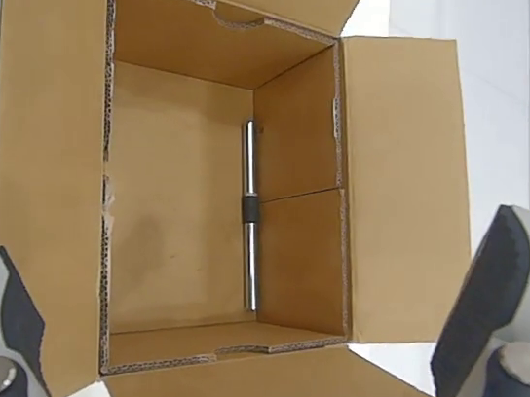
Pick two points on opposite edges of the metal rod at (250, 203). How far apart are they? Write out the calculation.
Real span ~ 23.0 cm
Edges: (250, 120), (250, 309)
Span in the image = 309 - 120 = 189 px
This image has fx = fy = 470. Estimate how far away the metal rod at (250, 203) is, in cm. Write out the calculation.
Distance = focal length * real span / span in the image = 470 * 23.0 / 189 = 57.2 cm
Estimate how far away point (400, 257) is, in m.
0.442
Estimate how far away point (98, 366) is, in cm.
32.7
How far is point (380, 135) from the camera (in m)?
0.453
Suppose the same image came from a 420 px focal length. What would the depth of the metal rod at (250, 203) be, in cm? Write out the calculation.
Distance = focal length * real span / span in the image = 420 * 23.0 / 189 = 51.1 cm
